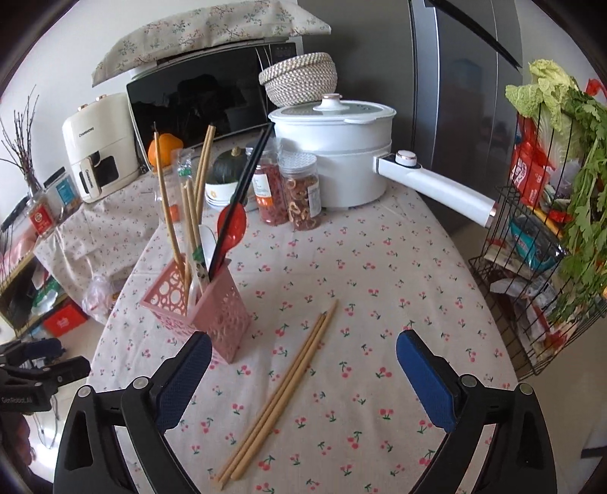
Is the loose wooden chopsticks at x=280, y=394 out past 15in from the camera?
no
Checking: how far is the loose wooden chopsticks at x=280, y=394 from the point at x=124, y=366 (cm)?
23.0
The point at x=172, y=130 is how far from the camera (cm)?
43.4
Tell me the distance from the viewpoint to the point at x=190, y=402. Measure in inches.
8.1
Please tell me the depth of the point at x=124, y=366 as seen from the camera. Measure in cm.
23.3
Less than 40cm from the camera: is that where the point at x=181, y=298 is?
yes
